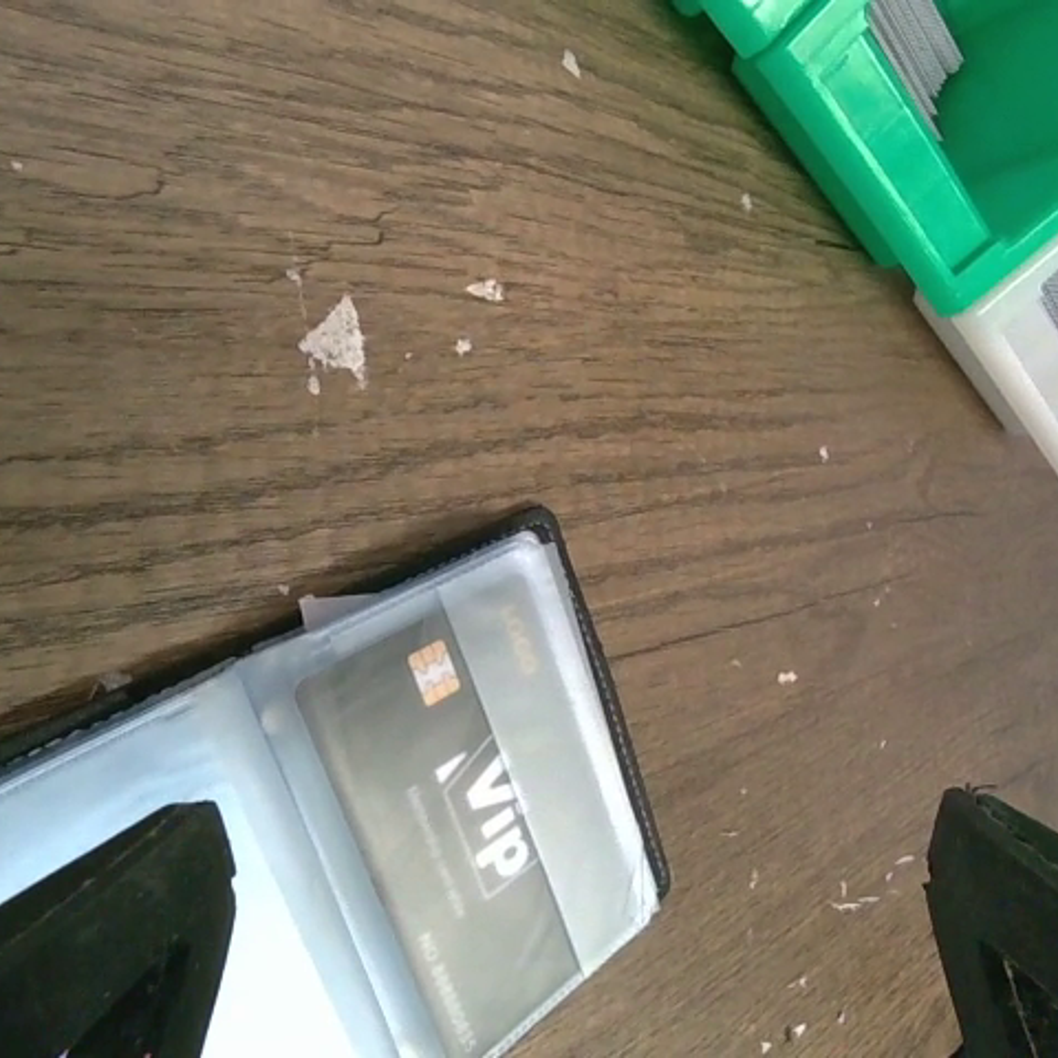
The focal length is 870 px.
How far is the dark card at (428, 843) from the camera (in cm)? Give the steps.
Real size ≈ 3.3 cm
Edge pixels: (371, 869), (518, 805)
Size in pixels = √((518 − 371)² + (869 − 805)²) = 160 px
Distance from the camera = focal length × real size / size in pixels = 870 × 3.3 / 160 = 17.9 cm
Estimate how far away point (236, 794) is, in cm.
14.6
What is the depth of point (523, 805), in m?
0.18
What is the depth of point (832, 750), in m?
0.28
